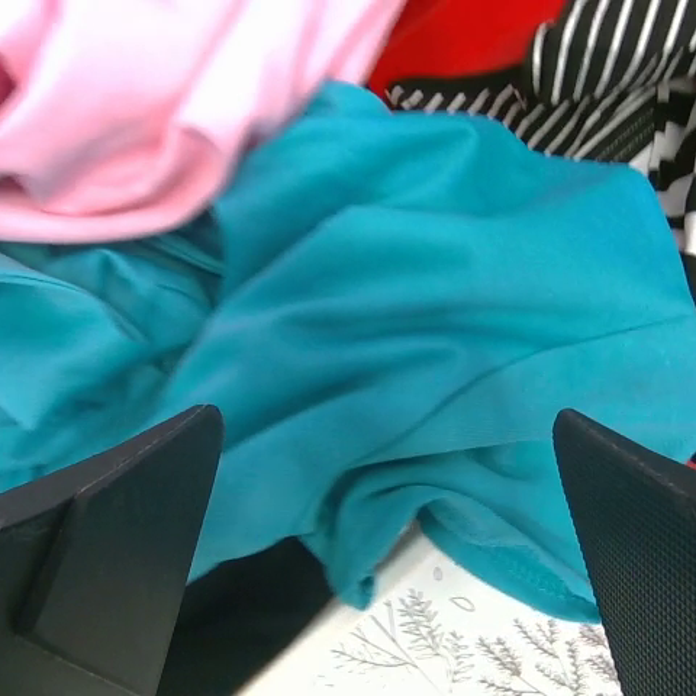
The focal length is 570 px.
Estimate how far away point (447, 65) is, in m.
0.296
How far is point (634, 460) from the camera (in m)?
0.104
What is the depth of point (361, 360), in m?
0.178
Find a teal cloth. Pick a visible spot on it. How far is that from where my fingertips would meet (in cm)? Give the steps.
Where the fingertips would meet: pixel (383, 422), depth ≈ 14.9 cm
Teal cloth: pixel (402, 289), depth ≈ 17.7 cm
Forward = object depth − fingertip depth = 17.7 − 14.9 = 2.8 cm
Right of the fingertips ≈ 0.6 cm
Down from the fingertips ≈ -3.8 cm
Straight-line distance = √(forward² + right² + down²) = √(2.8² + 0.6² + (-3.8)²) = 4.8 cm
